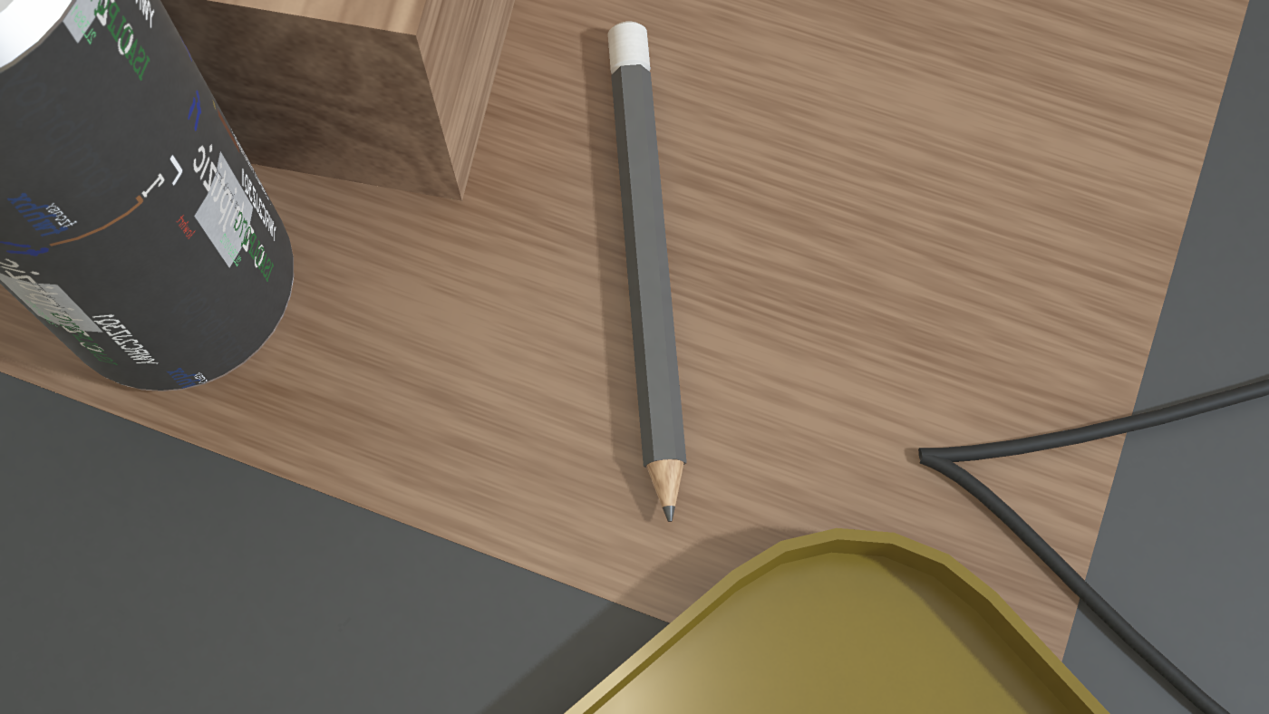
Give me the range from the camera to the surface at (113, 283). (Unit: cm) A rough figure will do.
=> 27
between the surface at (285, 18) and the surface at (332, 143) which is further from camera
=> surface at (332, 143)
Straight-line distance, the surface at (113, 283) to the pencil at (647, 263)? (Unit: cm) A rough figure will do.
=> 11
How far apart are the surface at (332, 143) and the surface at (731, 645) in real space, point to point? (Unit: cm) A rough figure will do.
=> 14
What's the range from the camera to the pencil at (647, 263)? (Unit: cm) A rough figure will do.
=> 33
